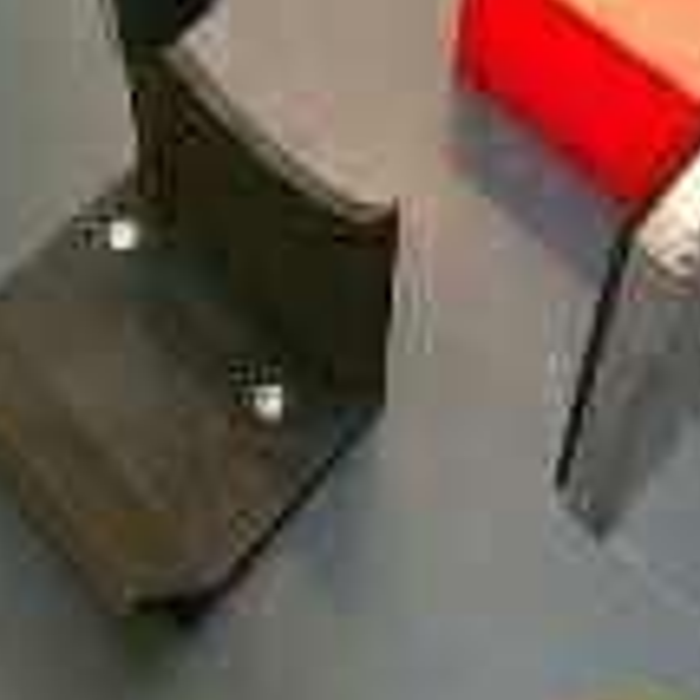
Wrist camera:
Looking at this photo, is pixel [448, 441] or pixel [278, 107] farther from where the picture was taken?

Pixel [278, 107]

What's the camera's distance to the fixture at [160, 356]? (in cm)

About 34 cm

Distance, pixel [448, 441] to the fixture at [160, 356]? (in cm)

About 10 cm

Work out which of pixel [317, 304] and pixel [526, 68] is closer to the camera.

Pixel [317, 304]

Which of pixel [526, 199] or pixel [624, 467] is the shorter distance from the camera?

Pixel [624, 467]

Is distance camera to pixel [520, 258] smaller than 80 cm? Answer yes or no.

Yes

Roughly how far is pixel [317, 304] from pixel [520, 258] in the actual scene? (in cm)

About 9 cm

distance pixel [526, 68] and pixel [526, 199]
(in cm)

About 4 cm

